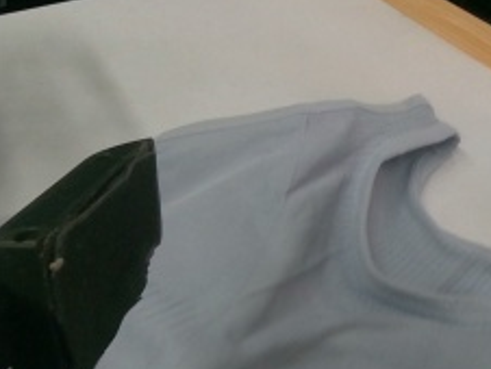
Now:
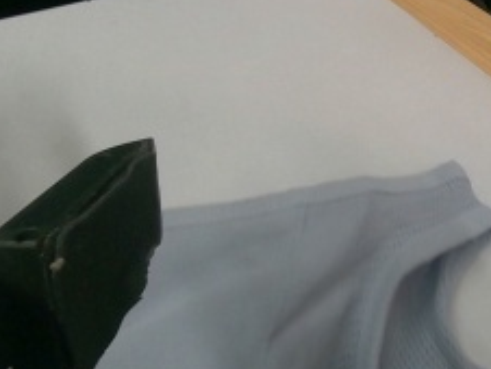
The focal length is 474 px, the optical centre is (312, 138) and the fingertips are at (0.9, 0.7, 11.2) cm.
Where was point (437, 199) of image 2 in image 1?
[405, 118]
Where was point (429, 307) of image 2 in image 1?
[404, 191]
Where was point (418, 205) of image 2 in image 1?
[391, 120]
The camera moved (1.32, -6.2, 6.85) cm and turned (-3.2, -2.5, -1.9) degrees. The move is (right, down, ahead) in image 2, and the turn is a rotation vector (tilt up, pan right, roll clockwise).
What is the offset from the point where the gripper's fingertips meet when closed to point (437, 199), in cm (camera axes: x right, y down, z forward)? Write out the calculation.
In image 1: (405, 118)
Lens distortion: small
Corrected for the turn = (405, 118) rotated by (3.2, 2.5, 1.9) degrees = (428, 95)
Disparity in y = 95 - 199 = -104 px
Pixels from centre = 95 - 138 = -43 px
Depth = (focal length · move down - pixels from centre · move ahead) / disparity = (474 · (-6.2) - (-43) · 6.85) / (-104) = (-2938.8 - (-294.55)) / (-104) = -2644.25 / (-104) = 25.4 cm
Right of the camera = (x - centre x) · depth / focal length = (437 - 312) · 25.4 / 474 = 6.7 cm
Down from the camera = (y - centre y) · depth / focal length = (199 - 138) · 25.4 / 474 = 3.3 cm
From the fingertips = (right, down, depth) - fingertips = (6.7, 3.3, 25.4) - (0.9, 0.7, 11.2) = (5.8, 2.6, 14.2) cm
If I closed now, would that point be between the fingertips? no
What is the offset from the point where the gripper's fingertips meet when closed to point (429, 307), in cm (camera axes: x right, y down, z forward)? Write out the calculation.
In image 1: (404, 191)
Lens distortion: small
Corrected for the turn = (404, 191) rotated by (3.2, 2.5, 1.9) degrees = (424, 168)
Disparity in y = 168 - 307 = -139 px
Pixels from centre = 168 - 138 = 30 px
Depth = (focal length · move down - pixels from centre · move ahead) / disparity = (474 · (-6.2) - 30 · 6.85) / (-139) = (-2938.8 - 205.5) / (-139) = -3144.3 / (-139) = 22.6 cm
Right of the camera = (x - centre x) · depth / focal length = (429 - 312) · 22.6 / 474 = 5.6 cm
Down from the camera = (y - centre y) · depth / focal length = (307 - 138) · 22.6 / 474 = 8.1 cm
From the fingertips = (right, down, depth) - fingertips = (5.6, 8.1, 22.6) - (0.9, 0.7, 11.2) = (4.7, 7.4, 11.4) cm
If I closed now, would that point be between the fingertips? no
